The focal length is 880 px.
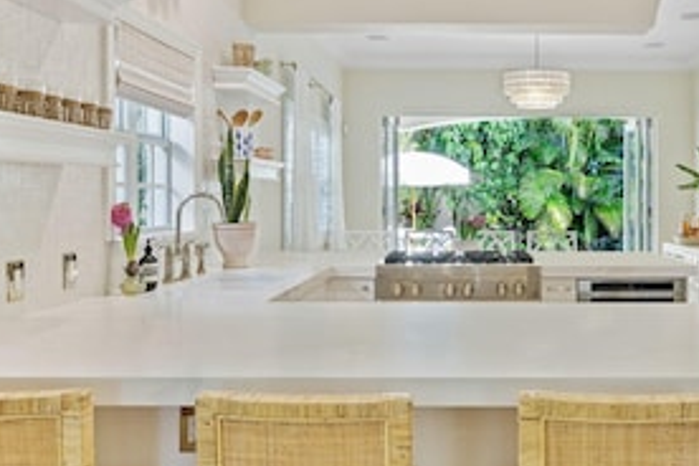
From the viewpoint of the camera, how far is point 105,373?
63.9 inches

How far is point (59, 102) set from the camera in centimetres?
224

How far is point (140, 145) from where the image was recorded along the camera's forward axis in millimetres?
3409

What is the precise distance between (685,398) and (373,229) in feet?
24.6

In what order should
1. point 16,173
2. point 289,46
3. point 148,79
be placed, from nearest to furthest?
point 16,173
point 148,79
point 289,46

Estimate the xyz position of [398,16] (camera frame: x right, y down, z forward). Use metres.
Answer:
(0.28, -1.20, 4.84)

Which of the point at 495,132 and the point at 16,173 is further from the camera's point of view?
the point at 495,132

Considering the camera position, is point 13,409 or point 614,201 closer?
point 13,409

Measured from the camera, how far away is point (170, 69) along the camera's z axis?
355 centimetres

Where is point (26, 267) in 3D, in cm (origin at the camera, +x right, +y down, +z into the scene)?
(-86, 9, 249)

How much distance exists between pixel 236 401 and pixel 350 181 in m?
7.47

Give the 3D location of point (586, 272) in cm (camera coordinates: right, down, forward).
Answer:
(120, 20, 435)

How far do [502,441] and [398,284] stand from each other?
2.58 meters

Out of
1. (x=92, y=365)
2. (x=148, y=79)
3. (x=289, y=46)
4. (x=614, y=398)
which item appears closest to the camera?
(x=614, y=398)

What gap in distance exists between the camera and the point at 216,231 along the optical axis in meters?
3.85

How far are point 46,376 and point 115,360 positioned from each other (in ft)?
0.46

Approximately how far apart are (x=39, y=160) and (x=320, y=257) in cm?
308

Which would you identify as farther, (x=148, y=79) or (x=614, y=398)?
(x=148, y=79)

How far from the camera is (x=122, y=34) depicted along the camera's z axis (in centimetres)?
308

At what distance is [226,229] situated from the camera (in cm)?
386

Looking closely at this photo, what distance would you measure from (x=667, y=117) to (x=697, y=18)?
2.40 meters

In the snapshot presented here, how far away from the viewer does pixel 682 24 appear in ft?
21.2

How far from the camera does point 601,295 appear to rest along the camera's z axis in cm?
434
